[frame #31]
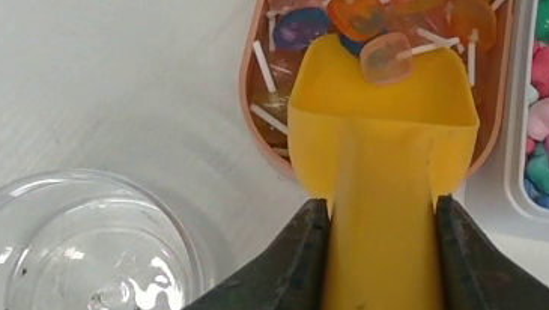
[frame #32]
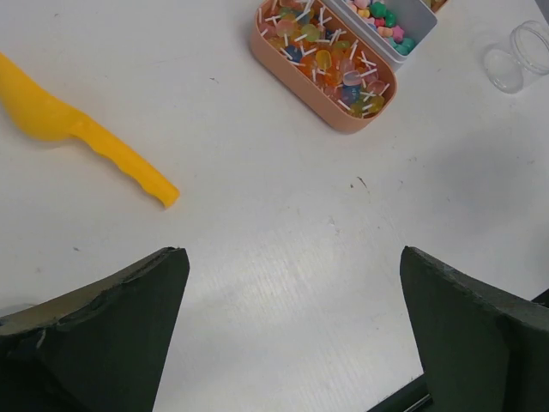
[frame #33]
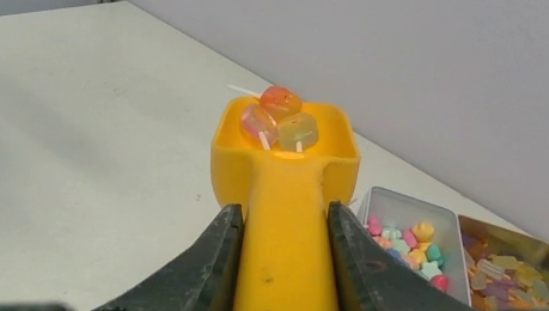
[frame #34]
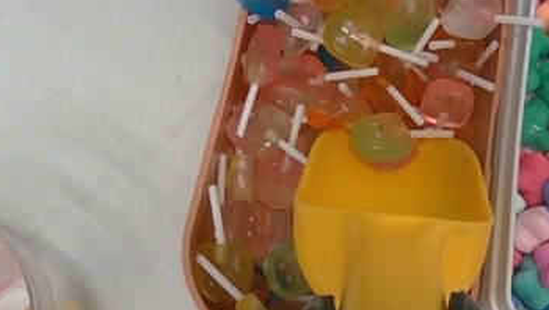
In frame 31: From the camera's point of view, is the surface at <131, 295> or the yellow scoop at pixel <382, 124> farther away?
The surface at <131, 295> is deeper.
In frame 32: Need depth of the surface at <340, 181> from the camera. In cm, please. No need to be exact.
It's roughly 45 cm from the lens.
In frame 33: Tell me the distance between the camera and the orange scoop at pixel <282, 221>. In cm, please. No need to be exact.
I'd say 13 cm.
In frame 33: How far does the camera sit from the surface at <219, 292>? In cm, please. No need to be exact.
Roughly 9 cm.
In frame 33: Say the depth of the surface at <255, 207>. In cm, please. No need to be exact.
That's 14 cm.
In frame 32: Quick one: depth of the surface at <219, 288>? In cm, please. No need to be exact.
Its depth is about 39 cm.
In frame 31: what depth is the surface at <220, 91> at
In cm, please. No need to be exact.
Close to 29 cm.
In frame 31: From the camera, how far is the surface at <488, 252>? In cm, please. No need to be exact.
The depth is 10 cm.
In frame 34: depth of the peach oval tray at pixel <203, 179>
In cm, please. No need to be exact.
24 cm.
